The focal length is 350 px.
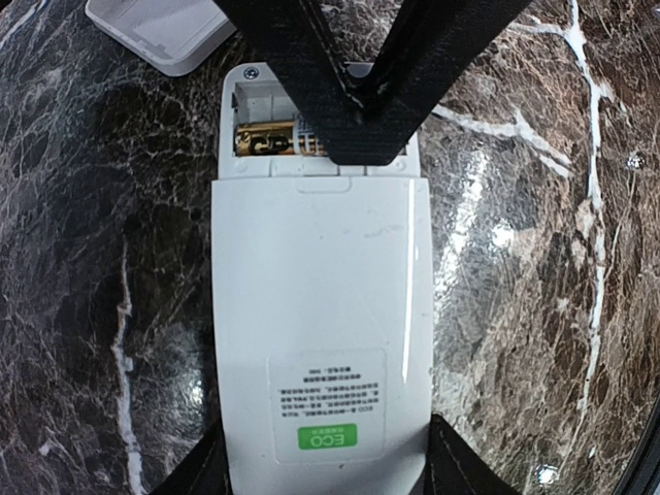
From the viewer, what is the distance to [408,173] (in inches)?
3.39

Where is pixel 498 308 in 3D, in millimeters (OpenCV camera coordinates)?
(57, 19, 104)

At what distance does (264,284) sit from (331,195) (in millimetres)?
26

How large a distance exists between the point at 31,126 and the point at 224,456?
0.127 meters

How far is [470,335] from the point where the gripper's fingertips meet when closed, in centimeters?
5.3

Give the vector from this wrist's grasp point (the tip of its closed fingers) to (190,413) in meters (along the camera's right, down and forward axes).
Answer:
(-0.042, -0.004, 0.002)

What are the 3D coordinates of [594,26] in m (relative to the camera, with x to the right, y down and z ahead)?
(0.135, -0.110, 0.113)

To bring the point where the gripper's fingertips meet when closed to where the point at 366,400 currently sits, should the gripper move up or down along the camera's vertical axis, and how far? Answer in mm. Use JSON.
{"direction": "up", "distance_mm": 17}

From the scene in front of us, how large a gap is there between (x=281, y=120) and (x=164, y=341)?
71mm

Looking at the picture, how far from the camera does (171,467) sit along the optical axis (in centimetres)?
9.4

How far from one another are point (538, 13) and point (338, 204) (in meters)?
0.132

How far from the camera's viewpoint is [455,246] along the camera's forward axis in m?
0.103

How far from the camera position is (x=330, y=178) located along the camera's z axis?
0.083 metres

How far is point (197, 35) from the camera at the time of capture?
0.096 m

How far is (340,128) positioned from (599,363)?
0.444 ft

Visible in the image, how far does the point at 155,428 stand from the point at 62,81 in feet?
0.405

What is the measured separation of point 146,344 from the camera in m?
0.094

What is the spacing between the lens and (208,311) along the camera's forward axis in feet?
0.316

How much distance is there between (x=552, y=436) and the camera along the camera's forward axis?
10.5 cm

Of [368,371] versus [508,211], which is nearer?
[368,371]

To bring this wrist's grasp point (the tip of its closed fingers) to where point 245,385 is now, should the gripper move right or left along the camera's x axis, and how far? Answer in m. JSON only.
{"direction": "left", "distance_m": 0.021}

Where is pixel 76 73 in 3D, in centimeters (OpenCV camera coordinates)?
(-8.7, -6.2, 9.4)

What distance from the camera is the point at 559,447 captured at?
10.5cm

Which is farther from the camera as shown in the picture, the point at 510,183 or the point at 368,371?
the point at 510,183

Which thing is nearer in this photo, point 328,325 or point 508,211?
point 328,325
